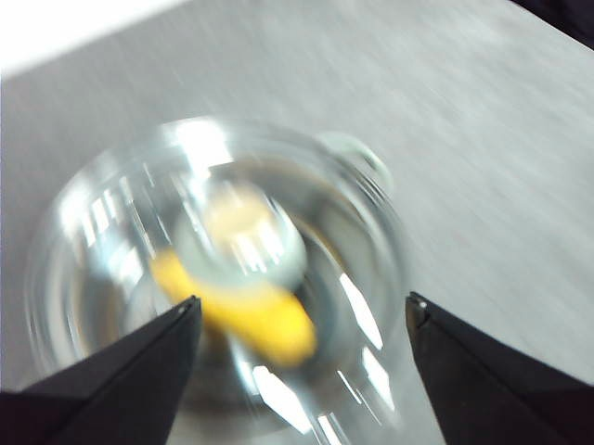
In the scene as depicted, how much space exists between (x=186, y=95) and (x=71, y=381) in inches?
19.33

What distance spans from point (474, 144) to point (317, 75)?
226 mm

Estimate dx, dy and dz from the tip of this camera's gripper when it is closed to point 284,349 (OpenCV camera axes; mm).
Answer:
(-14, 65, 175)

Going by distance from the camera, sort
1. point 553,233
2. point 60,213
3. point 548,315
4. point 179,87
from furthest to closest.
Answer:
point 179,87
point 553,233
point 548,315
point 60,213

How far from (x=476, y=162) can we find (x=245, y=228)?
0.398 meters

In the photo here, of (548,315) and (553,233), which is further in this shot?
(553,233)

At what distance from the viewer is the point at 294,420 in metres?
0.260

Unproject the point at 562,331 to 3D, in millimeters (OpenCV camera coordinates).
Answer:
(266, 111, 435)

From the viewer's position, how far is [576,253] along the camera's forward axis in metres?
0.482

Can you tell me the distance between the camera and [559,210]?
0.509 m

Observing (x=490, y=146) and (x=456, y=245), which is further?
(x=490, y=146)

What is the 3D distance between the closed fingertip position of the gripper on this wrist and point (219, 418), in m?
0.165

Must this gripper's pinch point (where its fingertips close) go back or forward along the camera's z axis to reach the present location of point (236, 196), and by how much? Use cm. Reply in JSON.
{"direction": "forward", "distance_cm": 10.7}

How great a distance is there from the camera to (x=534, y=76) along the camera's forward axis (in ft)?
2.055

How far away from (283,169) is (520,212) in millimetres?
316

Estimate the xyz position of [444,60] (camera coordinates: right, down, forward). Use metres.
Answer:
(0.205, -0.239, 0.621)

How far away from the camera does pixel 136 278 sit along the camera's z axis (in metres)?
0.340

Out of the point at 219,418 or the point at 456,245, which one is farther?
the point at 456,245

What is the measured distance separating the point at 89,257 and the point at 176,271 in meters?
0.065

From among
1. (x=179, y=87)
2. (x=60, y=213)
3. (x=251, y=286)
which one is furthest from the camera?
(x=179, y=87)

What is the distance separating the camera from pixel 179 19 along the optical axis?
0.593 metres

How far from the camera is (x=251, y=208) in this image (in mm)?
237

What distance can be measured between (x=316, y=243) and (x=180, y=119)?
0.249 metres

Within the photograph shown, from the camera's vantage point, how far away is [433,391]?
11.3cm

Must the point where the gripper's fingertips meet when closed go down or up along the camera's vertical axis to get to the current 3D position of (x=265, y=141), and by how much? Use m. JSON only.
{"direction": "up", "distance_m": 0.093}

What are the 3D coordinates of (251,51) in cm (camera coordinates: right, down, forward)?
(-7.1, -23.6, 57.9)

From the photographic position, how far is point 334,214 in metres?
0.347
